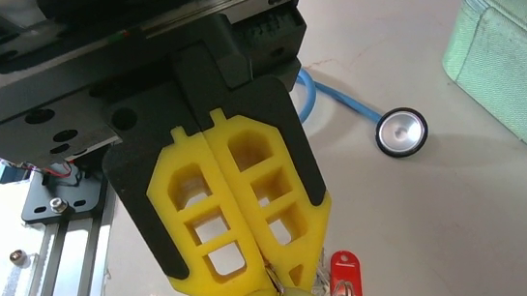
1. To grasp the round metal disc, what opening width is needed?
0.044m
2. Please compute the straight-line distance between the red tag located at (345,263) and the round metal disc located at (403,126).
0.139m
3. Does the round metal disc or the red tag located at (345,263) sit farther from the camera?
the round metal disc
